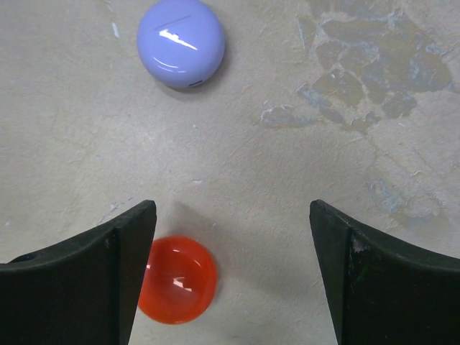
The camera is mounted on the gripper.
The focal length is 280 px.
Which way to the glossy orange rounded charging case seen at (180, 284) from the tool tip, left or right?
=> left
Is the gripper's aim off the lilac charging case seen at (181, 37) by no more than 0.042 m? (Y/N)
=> N
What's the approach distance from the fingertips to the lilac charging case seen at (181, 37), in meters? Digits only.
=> 0.072
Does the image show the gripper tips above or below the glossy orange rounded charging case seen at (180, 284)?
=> above
